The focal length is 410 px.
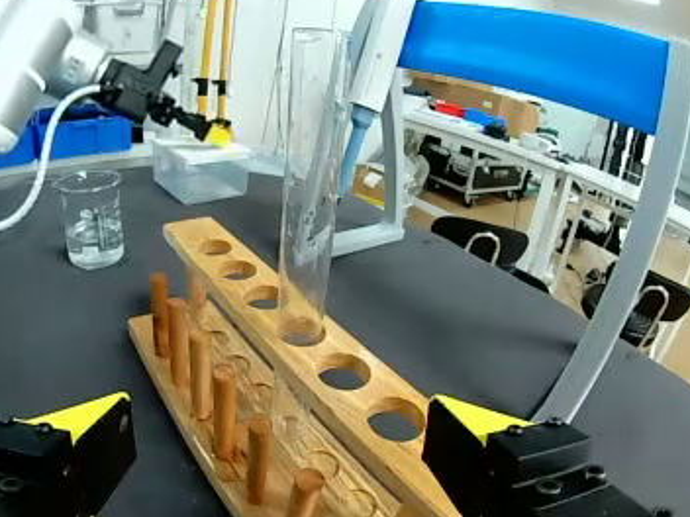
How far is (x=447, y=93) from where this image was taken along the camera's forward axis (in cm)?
313.0

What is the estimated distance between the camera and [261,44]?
7.586 ft

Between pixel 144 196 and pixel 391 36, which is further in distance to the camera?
pixel 144 196

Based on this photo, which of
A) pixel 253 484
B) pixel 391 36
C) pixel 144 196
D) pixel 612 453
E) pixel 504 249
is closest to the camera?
pixel 253 484

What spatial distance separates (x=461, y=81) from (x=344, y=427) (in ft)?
11.871

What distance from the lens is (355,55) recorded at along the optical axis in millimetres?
349

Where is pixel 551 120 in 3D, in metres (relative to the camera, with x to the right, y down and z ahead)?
(3.044, -1.941, 5.207)

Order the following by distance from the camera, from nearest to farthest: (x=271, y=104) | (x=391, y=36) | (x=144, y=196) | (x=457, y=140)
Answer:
(x=391, y=36) → (x=144, y=196) → (x=457, y=140) → (x=271, y=104)

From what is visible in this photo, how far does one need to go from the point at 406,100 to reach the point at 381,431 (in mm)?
2141

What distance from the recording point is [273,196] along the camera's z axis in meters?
0.576

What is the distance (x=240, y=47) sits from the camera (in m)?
2.236

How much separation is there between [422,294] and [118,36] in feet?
5.301

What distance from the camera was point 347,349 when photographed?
0.571 feet

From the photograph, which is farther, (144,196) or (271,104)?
(271,104)

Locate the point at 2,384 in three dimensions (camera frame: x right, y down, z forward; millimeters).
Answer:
(-224, 87, 196)

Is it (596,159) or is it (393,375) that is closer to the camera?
(393,375)

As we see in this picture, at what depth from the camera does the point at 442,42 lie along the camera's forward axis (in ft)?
0.967

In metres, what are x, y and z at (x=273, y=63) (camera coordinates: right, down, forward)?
(-0.430, -1.263, 2.437)

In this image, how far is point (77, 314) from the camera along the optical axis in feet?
0.921

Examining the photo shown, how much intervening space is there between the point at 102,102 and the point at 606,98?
518mm

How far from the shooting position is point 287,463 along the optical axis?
0.193m

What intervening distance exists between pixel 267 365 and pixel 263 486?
11.3cm

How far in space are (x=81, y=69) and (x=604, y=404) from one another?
2.056 ft
